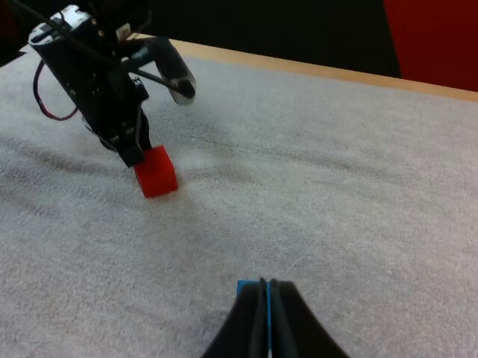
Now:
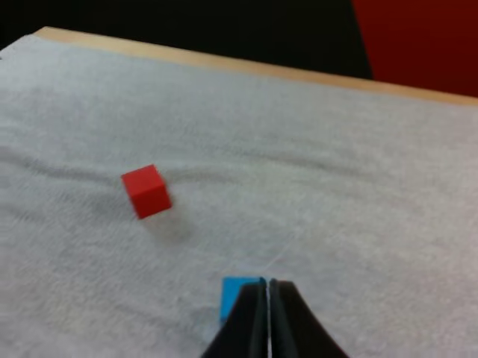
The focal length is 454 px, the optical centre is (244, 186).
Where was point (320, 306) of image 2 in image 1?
[341, 315]
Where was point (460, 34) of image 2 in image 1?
out of view
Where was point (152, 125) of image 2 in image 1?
[172, 122]
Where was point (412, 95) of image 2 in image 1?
[445, 94]
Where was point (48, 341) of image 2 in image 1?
[56, 340]
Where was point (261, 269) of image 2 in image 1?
[279, 273]
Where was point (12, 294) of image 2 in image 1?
[23, 291]
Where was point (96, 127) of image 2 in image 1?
hidden
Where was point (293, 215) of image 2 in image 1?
[314, 217]
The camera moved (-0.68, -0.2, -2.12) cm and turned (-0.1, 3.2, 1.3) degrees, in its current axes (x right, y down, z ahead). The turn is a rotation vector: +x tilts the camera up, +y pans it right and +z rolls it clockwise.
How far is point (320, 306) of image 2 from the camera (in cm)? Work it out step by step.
In image 1: (341, 315)
Lens distortion: small
Corrected for the turn = (341, 315) rotated by (0.1, -3.2, -1.3) degrees = (318, 311)
Shift in y = 311 - 306 = 5 px, too small to triangulate
Depth: about 41.4 cm
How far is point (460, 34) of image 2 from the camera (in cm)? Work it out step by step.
In image 1: out of view, so can't triangulate
Depth: about 84.2 cm
